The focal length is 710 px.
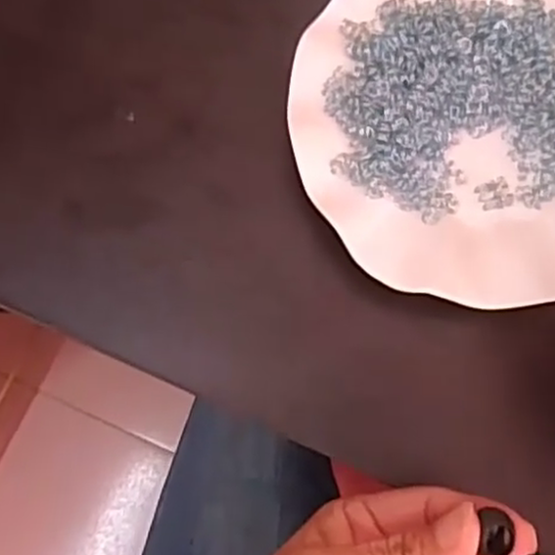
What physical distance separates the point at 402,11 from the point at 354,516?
0.233 m

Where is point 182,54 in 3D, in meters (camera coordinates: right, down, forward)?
(-0.048, -0.114, 0.354)

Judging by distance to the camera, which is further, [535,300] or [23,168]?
[23,168]

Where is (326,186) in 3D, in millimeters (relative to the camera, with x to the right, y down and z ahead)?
(23, -43, 326)

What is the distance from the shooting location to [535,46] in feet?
1.118

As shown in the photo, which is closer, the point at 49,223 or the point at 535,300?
the point at 535,300

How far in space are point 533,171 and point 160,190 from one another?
0.182 m

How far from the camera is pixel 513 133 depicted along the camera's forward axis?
34.2 cm

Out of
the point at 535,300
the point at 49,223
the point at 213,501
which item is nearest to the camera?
the point at 535,300

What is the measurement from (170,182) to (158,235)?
0.086ft

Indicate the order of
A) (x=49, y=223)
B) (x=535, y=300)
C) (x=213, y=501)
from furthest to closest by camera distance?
(x=213, y=501), (x=49, y=223), (x=535, y=300)

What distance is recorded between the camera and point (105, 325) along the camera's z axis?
0.333 m

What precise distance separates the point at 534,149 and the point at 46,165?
0.778 ft

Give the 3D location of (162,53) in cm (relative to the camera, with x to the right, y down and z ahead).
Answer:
(-5.8, -11.4, 35.4)

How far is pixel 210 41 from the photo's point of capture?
35.7 centimetres

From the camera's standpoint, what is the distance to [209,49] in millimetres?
356

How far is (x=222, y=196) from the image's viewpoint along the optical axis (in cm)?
34.4

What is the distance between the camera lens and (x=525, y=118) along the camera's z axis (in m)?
0.339

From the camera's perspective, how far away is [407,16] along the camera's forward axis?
0.341 meters

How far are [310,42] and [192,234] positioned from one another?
11.0cm

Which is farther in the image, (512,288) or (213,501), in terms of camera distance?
(213,501)

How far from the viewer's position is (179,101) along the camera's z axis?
35.2cm

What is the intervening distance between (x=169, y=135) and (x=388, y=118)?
10.7 cm
